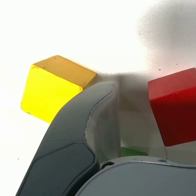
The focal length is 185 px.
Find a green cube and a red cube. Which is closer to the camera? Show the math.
Green cube: pixel (132, 151), depth: about 18.9 cm
Red cube: pixel (182, 115), depth: about 12.5 cm
Compare the depths: 12.5 < 18.9
Answer: red cube
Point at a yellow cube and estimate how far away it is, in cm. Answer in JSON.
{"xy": [54, 86], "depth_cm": 13.0}
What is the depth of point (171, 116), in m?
0.127
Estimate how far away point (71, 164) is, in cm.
6.6
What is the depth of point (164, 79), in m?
0.149
